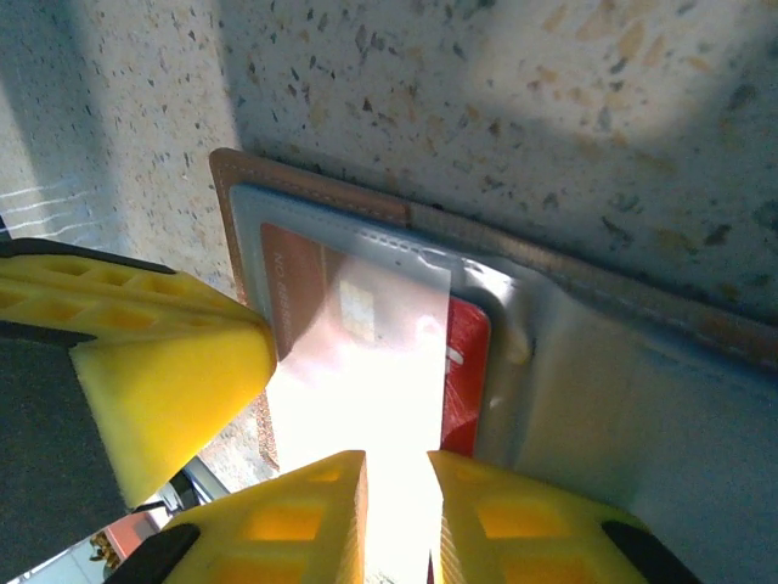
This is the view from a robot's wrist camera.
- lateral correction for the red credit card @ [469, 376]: Right.
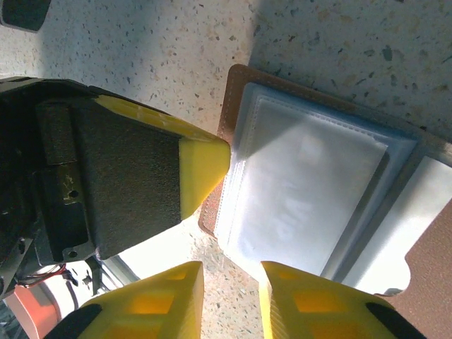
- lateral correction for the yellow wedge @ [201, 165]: Left.
